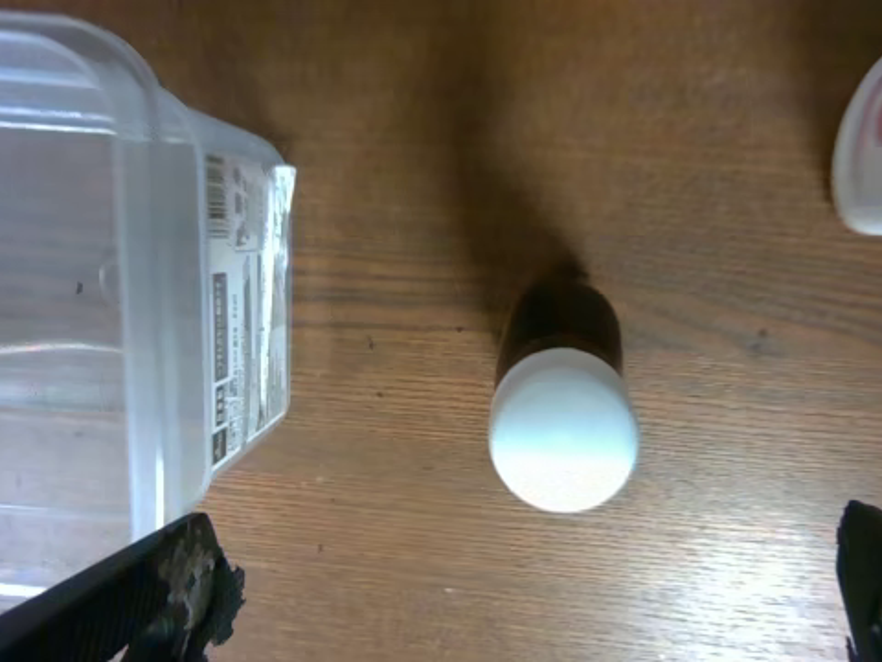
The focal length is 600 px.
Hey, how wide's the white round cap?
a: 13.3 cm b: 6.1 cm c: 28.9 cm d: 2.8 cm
d
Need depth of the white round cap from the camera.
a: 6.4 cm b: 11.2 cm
b
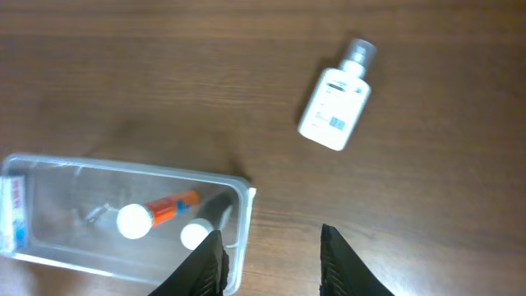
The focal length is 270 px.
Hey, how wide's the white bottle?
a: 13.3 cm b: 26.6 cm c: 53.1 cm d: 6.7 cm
d
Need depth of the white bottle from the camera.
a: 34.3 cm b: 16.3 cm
a
